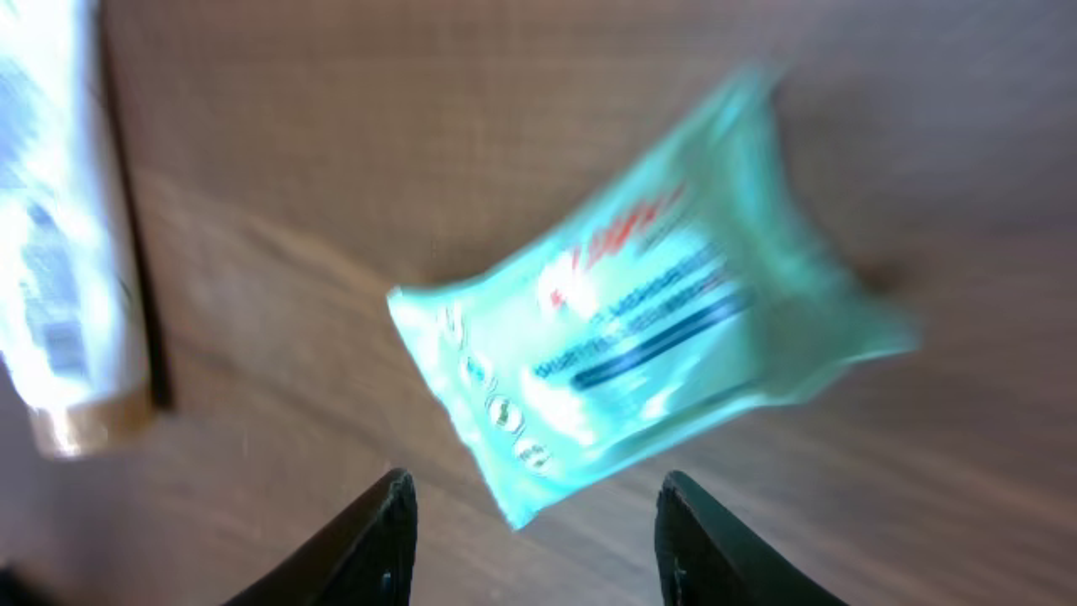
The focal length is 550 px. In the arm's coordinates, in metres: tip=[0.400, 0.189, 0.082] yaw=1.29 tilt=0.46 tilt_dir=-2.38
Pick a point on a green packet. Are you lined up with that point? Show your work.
Green packet: at (679, 313)
Where the gripper would land: (615, 397)
Gap right in the image ≈ 0.015 m
Gap up in the image ≈ 0.024 m
Image right, in the arm's axes = (cos(yaw), sin(yaw)) = (cos(1.29), sin(1.29)) = (0.277, 0.961)
Image up, in the arm's axes = (-sin(yaw), cos(yaw)) = (-0.961, 0.277)
Move = gap right · image right + gap up · image up = 0.015 · (0.277, 0.961) + 0.024 · (-0.961, 0.277) = (-0.019, 0.021) m
Target = tip + move = (0.400, 0.189) + (-0.019, 0.021) = (0.381, 0.210) m
Distance to move = √((-0.019)² + 0.021²) = 0.028 m
Lined up (within 0.02 m)? 0.028 ≥ 0.02, so no
